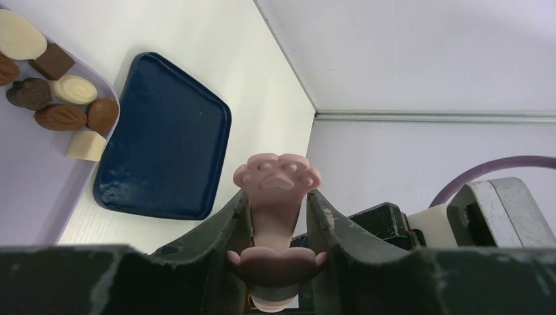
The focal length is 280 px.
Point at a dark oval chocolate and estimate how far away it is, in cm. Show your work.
Position in the image: (60, 117)
Edge pixels: (60, 104), (60, 130)
Size in pixels = 130 - 104 = 26 px
Actual size: about 2.3 cm
Distance = focal length * actual size / size in pixels = 280 * 2.3 / 26 = 24.8 cm
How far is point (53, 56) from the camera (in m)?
0.228
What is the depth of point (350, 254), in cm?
6.7
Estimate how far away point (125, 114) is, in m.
0.307
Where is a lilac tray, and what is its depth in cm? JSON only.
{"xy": [43, 177], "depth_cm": 24.3}
